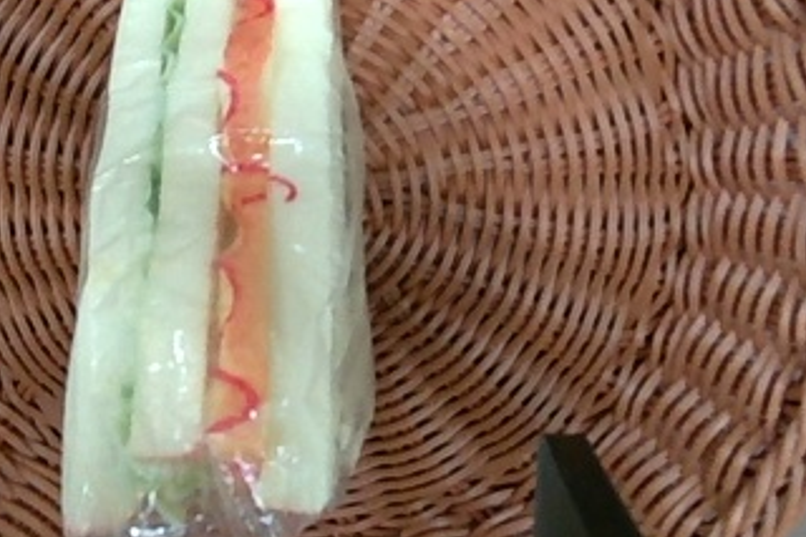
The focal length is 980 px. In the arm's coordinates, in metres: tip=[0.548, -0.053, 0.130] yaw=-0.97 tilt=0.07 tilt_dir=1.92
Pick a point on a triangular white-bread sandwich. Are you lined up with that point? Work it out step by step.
Triangular white-bread sandwich: pixel (222, 253)
Where the gripper would land: (260, 435)
Offset right in the image ≈ -0.009 m
Offset up in the image ≈ 0.027 m
Image right, in the arm's axes = (cos(yaw), sin(yaw)) = (cos(-0.97), sin(-0.97)) = (0.565, -0.825)
Image up, in the arm's axes = (-sin(yaw), cos(yaw)) = (0.825, 0.565)
Move = offset right × image right + offset up × image up = -0.009 × (0.565, -0.825) + 0.027 × (0.825, 0.565) = (0.017, 0.023) m
Target = tip + move = (0.548, -0.053) + (0.017, 0.023) = (0.565, -0.030) m
Length of the move = √(0.017² + 0.023²) = 0.029 m
Lined up (within 0.02 m)? 0.029 ≥ 0.02, so no
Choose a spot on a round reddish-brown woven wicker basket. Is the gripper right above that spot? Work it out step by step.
Round reddish-brown woven wicker basket: pixel (628, 23)
Where the gripper would land: (260, 435)
Offset right in the image ≈ 0.086 m
Offset up in the image ≈ 0.066 m
Image right, in the arm's axes = (cos(yaw), sin(yaw)) = (cos(-0.97), sin(-0.97)) = (0.565, -0.825)
Image up, in the arm's axes = (-sin(yaw), cos(yaw)) = (0.825, 0.565)
Move = offset right × image right + offset up × image up = 0.086 × (0.565, -0.825) + 0.066 × (0.825, 0.565) = (0.103, -0.034) m
Target = tip + move = (0.548, -0.053) + (0.103, -0.034) = (0.651, -0.087) m
Length of the move = √(0.103² + (-0.034)²) = 0.108 m
Lined up (within 0.02 m)? 0.108 ≥ 0.02, so no
